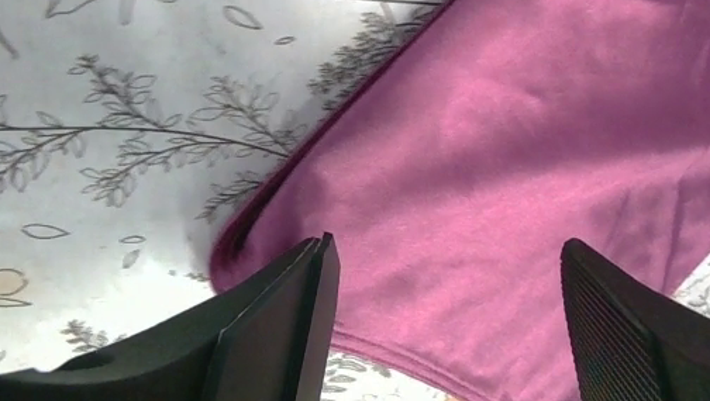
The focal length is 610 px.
Which is further off, the spot at pixel (x=623, y=336) or the spot at pixel (x=124, y=73)?
=> The spot at pixel (x=124, y=73)
I need to know: is the spot at pixel (x=416, y=338) nearer the camera than the spot at pixel (x=13, y=51) is?
=> Nope
Distance of the spot at pixel (x=262, y=87) relative to the spot at pixel (x=416, y=338)?
=> 118 millimeters
Checking: how far is the spot at pixel (x=197, y=66) from my camera right now?
=> 137 millimeters
In this picture, how far from the camera is the spot at pixel (x=262, y=87)?
=> 147 millimeters
Taking depth into account, what's the distance between the spot at pixel (x=124, y=73) and the spot at pixel (x=197, y=66)?
=> 15 millimeters
I'd like the distance from the camera to the spot at pixel (x=500, y=34).
=> 166 millimeters
